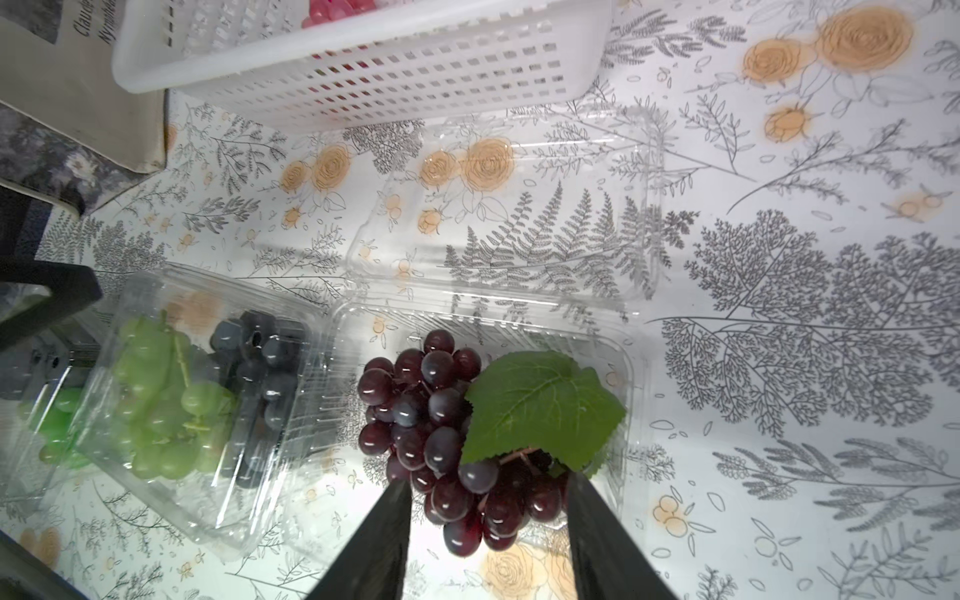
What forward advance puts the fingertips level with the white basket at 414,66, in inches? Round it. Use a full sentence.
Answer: Along the gripper's pointing direction, the white basket at 414,66 lies ahead of the fingertips by 7 in.
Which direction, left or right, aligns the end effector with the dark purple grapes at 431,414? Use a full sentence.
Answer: The dark purple grapes at 431,414 lies to the gripper's left.
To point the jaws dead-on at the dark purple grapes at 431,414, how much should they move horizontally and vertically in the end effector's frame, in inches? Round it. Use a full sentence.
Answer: Aligning the claw with the dark purple grapes at 431,414 in the end effector's frame takes 1 in left and 1 in down.
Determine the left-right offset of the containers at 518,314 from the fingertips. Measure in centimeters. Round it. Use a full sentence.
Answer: To be in line with the containers at 518,314, the fingertips should slide 2 cm right.
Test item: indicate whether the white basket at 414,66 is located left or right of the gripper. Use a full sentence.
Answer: From the hand's current position, the white basket at 414,66 is to the left.
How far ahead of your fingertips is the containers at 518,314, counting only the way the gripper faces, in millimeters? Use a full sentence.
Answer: Looking down the gripper's axis, the fingertips are behind the containers at 518,314 by 125 mm.
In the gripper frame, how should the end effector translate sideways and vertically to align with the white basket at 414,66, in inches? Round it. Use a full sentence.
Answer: To line the gripper up with the white basket at 414,66 in its own frame, it should move 2 in left and 5 in up.
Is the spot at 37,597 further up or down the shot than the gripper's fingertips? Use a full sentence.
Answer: In the shot, the spot at 37,597 appears further down.
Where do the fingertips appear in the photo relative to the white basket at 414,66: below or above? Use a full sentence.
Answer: The fingertips appear below the white basket at 414,66 in the photo.
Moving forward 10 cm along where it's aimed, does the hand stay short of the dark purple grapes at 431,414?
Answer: No.
